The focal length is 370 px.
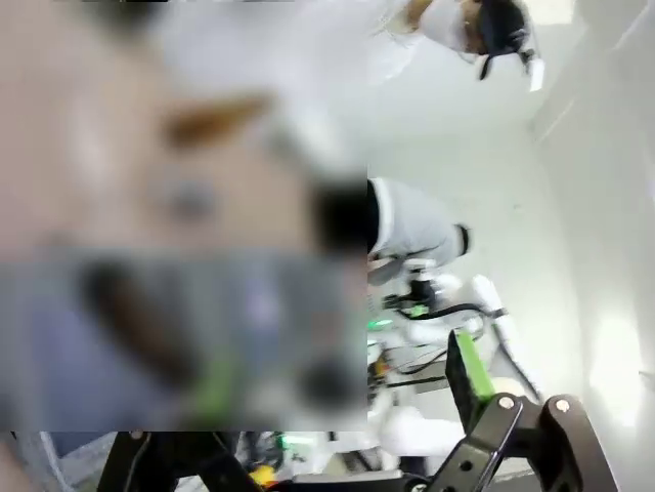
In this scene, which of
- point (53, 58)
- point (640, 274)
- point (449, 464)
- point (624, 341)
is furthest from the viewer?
point (624, 341)

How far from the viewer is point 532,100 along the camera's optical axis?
9.008 ft

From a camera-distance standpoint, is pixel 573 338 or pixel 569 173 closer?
pixel 569 173

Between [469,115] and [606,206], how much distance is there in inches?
60.25

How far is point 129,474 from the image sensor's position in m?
0.07

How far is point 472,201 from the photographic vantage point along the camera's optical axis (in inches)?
137.42

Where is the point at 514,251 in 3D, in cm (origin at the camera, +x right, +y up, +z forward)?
(183.4, 0.0, 333.8)

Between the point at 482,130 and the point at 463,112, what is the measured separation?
469 millimetres

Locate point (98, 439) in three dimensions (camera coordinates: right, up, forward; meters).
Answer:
(-0.244, -0.200, 0.307)

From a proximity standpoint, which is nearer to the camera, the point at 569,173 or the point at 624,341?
the point at 624,341

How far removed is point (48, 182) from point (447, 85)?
2953mm

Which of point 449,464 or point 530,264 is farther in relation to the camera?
point 530,264

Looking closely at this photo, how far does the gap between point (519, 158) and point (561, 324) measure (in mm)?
1718

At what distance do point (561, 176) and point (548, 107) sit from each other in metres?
0.64

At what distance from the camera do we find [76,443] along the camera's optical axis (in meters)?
0.28

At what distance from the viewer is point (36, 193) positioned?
0.30 meters

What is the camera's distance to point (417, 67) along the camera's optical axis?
245.2cm

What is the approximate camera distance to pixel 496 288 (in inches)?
133.06

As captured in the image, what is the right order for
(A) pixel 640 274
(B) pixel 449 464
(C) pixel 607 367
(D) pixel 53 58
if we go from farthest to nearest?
(C) pixel 607 367 → (A) pixel 640 274 → (D) pixel 53 58 → (B) pixel 449 464

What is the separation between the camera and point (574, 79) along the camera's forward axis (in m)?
2.00

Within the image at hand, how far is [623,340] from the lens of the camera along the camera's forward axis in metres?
2.08

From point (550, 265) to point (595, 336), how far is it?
855 millimetres

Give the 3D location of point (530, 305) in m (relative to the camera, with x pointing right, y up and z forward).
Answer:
(2.002, -0.535, 3.262)
